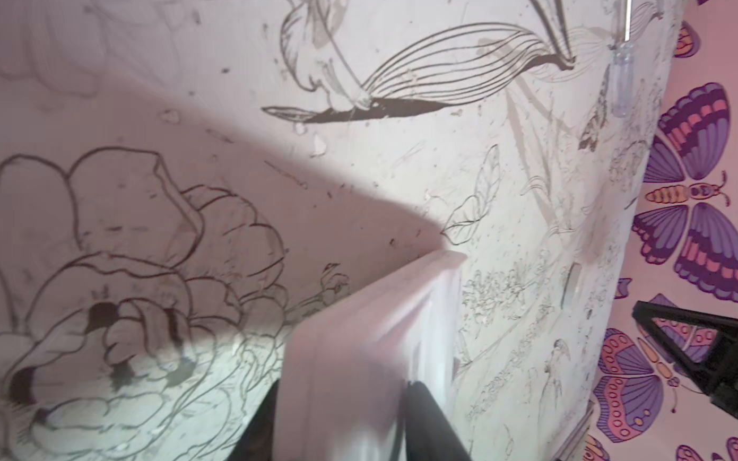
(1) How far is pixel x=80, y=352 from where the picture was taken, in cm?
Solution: I'd estimate 8.5 cm.
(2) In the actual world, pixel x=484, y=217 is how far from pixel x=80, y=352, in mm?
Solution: It's about 201 mm.
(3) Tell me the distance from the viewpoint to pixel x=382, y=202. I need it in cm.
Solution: 15.2 cm, roughly.
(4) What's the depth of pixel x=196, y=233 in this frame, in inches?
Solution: Close to 3.8 in.
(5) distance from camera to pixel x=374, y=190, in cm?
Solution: It's roughly 14.7 cm from the lens.
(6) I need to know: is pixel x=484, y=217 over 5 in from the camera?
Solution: yes
